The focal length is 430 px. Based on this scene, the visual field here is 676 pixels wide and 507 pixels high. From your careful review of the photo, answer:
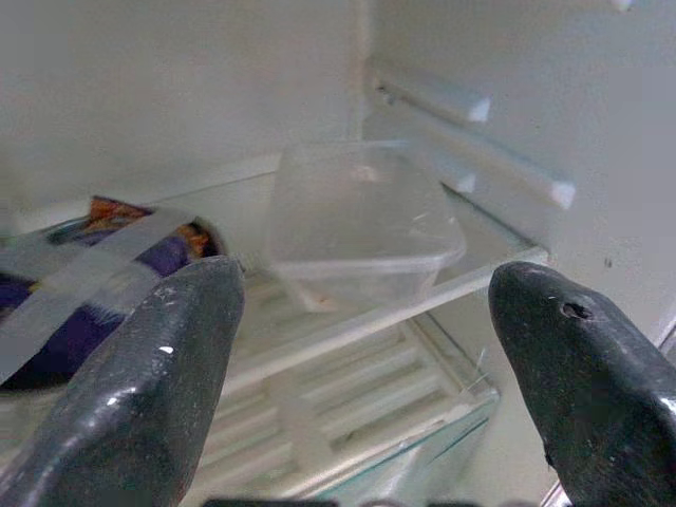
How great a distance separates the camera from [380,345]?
47.0 centimetres

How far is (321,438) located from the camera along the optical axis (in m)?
0.39

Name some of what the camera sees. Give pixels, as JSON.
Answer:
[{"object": "clear glass shelf", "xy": [401, 305]}, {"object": "clear rectangular plastic container", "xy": [359, 217]}]

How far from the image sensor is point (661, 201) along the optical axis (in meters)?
0.24

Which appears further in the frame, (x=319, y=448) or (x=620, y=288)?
(x=319, y=448)

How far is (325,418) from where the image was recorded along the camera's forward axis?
406 mm

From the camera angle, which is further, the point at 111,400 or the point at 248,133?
the point at 248,133

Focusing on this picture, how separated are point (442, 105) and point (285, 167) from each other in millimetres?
145

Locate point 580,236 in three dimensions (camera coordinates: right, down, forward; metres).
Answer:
(0.164, -0.014, 0.295)

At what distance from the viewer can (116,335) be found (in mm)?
66

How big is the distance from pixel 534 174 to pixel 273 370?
0.746 ft

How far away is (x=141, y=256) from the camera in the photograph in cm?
27.2

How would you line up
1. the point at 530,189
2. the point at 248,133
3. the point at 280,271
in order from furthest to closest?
the point at 248,133, the point at 530,189, the point at 280,271

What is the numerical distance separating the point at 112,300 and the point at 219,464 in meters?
0.20

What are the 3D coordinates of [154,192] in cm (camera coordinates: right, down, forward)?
(-18.9, -6.3, 43.0)

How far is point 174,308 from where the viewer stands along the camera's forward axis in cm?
7.0

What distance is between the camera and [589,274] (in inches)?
11.81

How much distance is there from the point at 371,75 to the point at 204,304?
41.1 cm
